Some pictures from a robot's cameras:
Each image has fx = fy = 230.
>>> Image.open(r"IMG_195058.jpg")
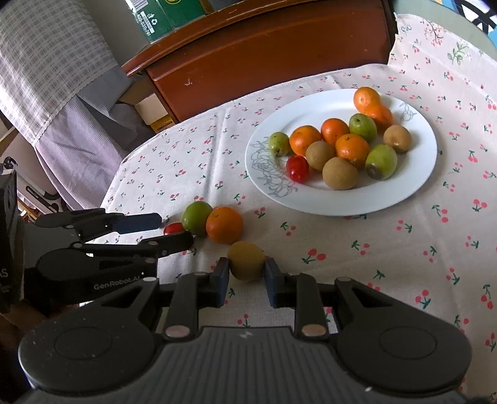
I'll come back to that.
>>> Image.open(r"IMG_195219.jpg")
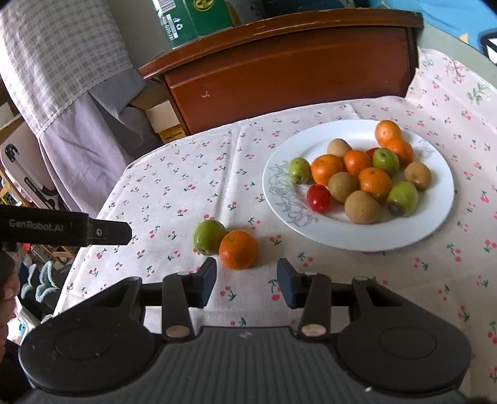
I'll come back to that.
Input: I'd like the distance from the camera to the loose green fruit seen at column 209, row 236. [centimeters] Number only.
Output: 19.7
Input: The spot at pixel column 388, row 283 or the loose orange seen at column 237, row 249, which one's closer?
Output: spot at pixel column 388, row 283
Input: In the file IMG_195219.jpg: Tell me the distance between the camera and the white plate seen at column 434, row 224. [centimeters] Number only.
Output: 13.9
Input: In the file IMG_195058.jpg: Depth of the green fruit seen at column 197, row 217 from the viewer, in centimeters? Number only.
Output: 20.8
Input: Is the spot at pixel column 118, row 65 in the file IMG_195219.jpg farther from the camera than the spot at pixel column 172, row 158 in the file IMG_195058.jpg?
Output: Yes
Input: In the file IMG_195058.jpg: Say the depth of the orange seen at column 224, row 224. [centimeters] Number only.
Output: 19.2
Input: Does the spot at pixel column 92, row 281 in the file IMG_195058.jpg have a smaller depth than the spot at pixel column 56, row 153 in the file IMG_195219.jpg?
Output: Yes
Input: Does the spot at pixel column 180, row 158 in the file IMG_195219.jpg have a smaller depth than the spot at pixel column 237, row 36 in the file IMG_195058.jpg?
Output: No
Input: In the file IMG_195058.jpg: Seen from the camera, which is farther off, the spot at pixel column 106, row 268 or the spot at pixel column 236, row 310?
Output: spot at pixel column 236, row 310
